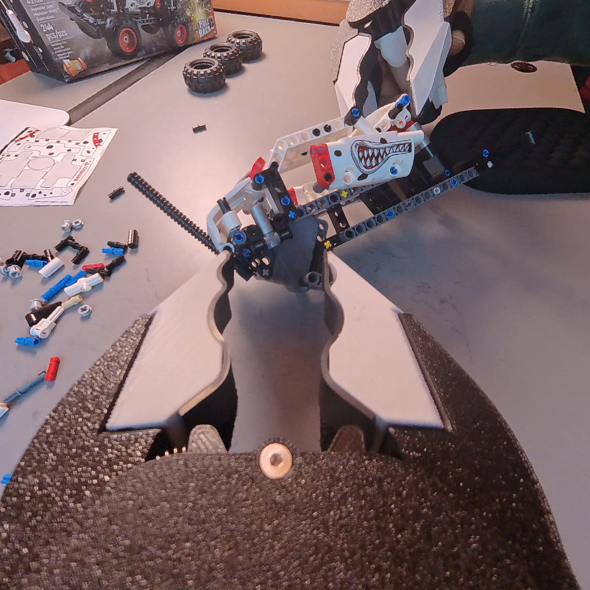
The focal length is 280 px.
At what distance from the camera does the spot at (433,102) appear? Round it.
From where the picture was taken, the spot at (433,102) is about 0.21 meters away.

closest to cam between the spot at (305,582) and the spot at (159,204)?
Comparing the spot at (305,582) with the spot at (159,204), the nearer to the camera is the spot at (305,582).

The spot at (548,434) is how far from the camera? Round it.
From where the picture was taken, the spot at (548,434) is about 0.17 meters away.

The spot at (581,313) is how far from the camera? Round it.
The z-distance from the camera to the spot at (581,313) is 0.21 meters.

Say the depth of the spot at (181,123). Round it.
From the lens, the spot at (181,123) is about 0.33 meters away.

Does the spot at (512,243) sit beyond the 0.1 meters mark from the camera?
Yes.

